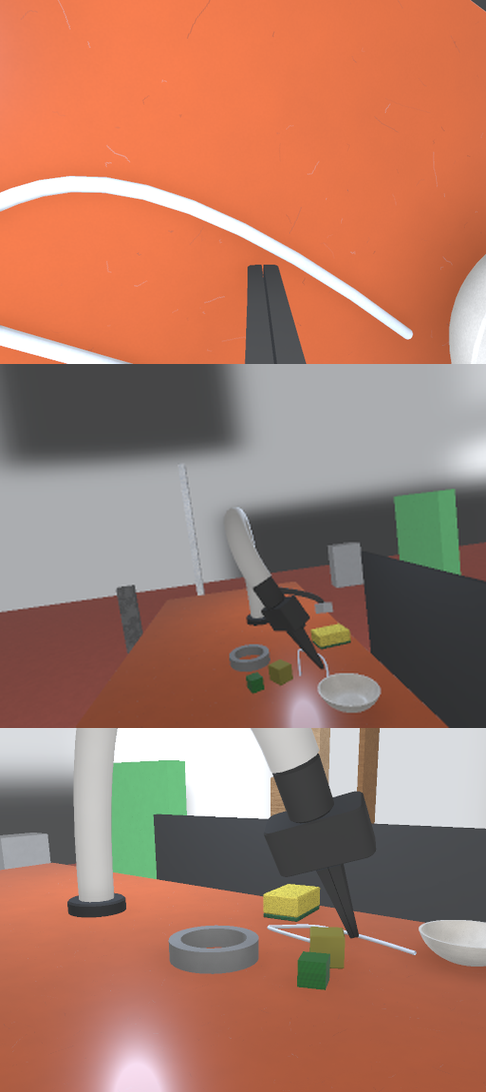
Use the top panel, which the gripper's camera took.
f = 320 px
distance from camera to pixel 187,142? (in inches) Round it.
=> Roughly 4 inches from the viewpoint.
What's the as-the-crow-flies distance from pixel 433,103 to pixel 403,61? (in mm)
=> Somewhere around 24 millimeters.
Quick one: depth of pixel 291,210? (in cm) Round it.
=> Estimated at 12 centimeters.
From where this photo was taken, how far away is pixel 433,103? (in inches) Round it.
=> 5 inches or so.
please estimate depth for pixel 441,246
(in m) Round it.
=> Roughly 0.15 meters from the viewpoint.
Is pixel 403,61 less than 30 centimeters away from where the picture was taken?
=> yes
